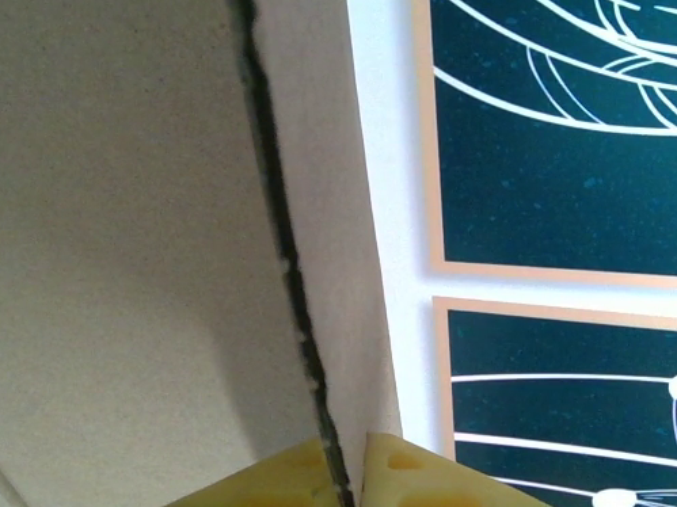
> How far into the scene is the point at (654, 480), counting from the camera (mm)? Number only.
421
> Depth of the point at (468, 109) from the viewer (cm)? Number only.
32
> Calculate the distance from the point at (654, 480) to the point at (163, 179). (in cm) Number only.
47
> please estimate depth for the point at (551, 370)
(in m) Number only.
0.40
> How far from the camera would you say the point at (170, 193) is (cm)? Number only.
10
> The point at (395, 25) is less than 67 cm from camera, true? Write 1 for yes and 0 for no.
1
